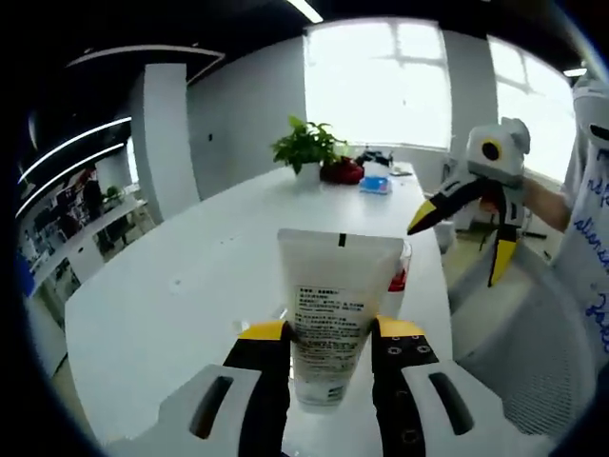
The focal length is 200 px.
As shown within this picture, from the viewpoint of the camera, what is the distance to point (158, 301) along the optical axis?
336mm

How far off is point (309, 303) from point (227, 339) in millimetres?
274

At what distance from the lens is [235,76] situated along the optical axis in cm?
202.2

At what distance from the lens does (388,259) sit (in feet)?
0.30

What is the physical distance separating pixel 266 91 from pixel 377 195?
2.31m

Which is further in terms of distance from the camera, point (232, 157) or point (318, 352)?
point (232, 157)

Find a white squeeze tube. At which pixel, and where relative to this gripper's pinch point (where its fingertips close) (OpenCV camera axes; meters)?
(331, 305), offset (0.006, -0.015, -0.027)

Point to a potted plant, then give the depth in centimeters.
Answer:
[305,148], 94.6 centimeters

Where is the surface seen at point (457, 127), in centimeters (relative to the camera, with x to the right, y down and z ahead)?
(146.3, -119.3, 163.8)

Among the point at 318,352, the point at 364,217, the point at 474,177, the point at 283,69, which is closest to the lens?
the point at 318,352

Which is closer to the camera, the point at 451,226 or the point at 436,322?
the point at 436,322

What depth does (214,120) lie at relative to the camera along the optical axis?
94.08 inches

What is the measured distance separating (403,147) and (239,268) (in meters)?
2.14

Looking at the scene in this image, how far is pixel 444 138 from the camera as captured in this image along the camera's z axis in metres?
1.80

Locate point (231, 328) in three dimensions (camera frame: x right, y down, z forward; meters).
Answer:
(-0.160, 0.161, 0.296)

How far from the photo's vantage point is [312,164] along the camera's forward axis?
0.98 meters

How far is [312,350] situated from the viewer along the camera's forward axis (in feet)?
0.34

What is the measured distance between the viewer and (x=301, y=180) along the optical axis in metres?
1.02

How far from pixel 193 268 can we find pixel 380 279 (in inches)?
20.50
